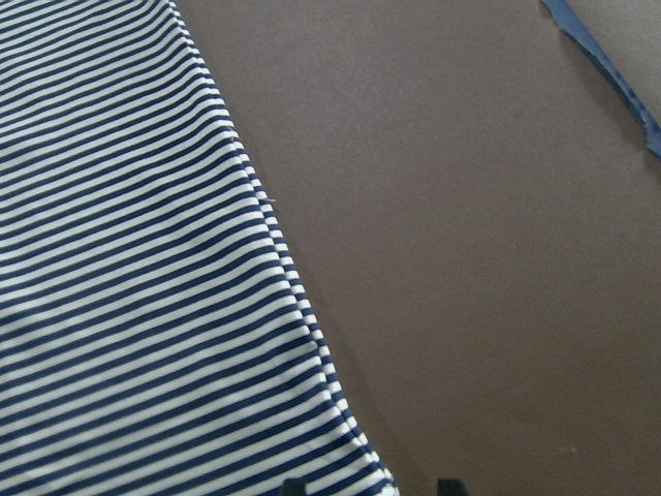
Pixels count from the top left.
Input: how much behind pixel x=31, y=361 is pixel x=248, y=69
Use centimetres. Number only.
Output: 3.5
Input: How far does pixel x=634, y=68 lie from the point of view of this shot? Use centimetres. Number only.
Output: 20.1
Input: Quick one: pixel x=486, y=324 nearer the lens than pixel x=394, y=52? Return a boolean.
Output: true
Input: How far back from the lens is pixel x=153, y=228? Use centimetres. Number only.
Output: 19.7
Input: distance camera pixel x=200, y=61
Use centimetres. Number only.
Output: 21.9
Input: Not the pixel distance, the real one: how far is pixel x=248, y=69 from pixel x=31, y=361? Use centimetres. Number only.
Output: 15.2
